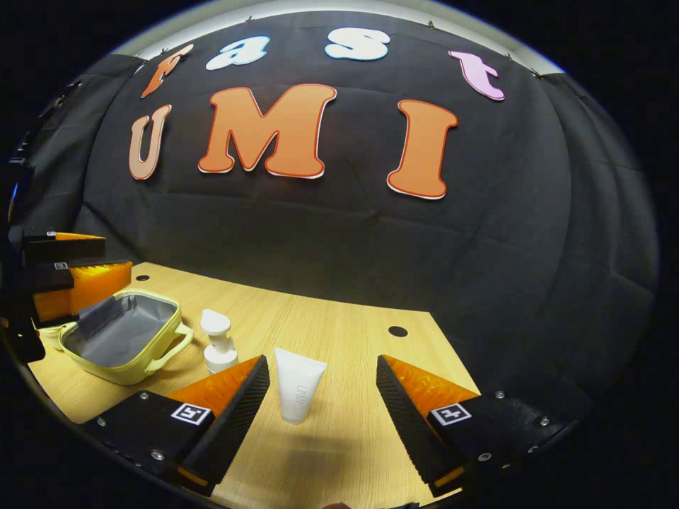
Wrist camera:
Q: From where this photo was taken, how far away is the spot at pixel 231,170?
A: Roughly 519 millimetres
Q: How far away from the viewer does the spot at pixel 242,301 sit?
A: Roughly 569 millimetres
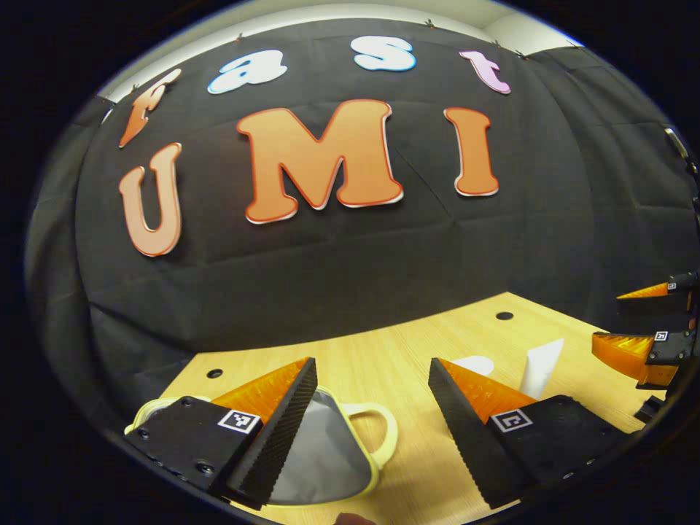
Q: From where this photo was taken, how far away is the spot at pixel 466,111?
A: Roughly 517 millimetres
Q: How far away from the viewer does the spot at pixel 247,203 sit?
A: Roughly 513 millimetres
